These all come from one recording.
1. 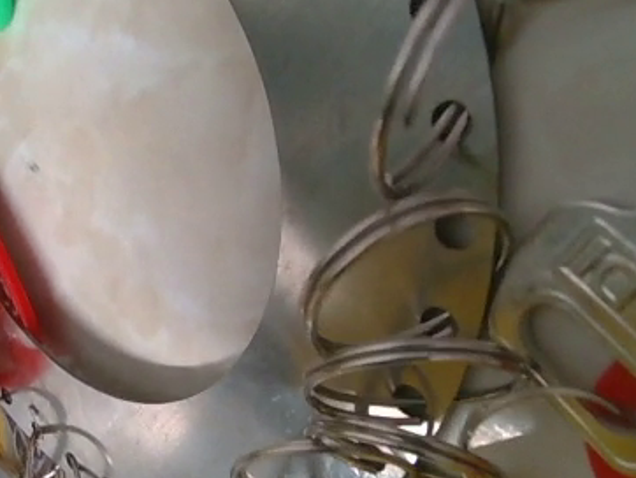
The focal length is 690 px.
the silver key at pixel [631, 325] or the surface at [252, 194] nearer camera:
the silver key at pixel [631, 325]
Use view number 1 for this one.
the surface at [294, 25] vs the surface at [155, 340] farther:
the surface at [155, 340]
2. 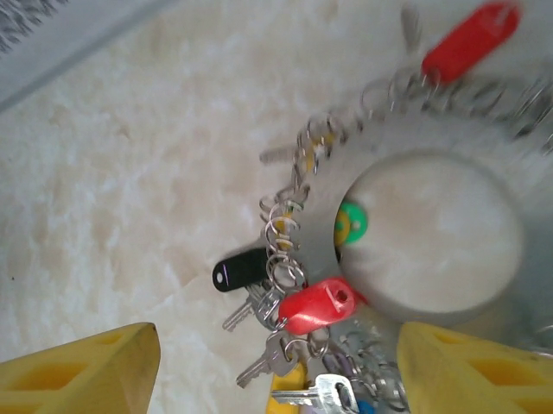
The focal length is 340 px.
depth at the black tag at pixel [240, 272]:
8.9 inches
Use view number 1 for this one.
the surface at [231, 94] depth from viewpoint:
3.7 inches
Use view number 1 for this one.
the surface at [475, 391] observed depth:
3.2 inches
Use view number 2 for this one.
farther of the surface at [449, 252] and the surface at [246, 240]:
the surface at [246, 240]
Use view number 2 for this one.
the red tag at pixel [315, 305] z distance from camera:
7.0 inches
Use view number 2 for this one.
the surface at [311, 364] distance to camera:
7.7 inches
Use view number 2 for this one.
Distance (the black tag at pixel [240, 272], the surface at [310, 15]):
7.1 inches
